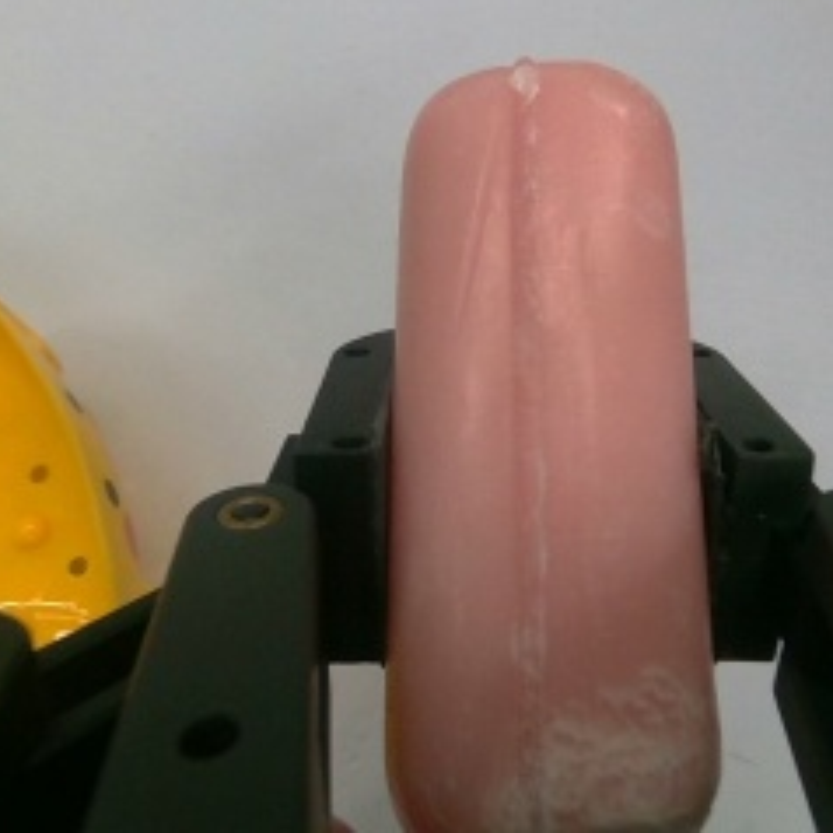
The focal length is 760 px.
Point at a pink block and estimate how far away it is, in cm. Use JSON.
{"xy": [551, 670], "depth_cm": 7.3}
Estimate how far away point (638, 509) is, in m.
0.078
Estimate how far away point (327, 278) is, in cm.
21.7
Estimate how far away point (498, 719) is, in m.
0.073
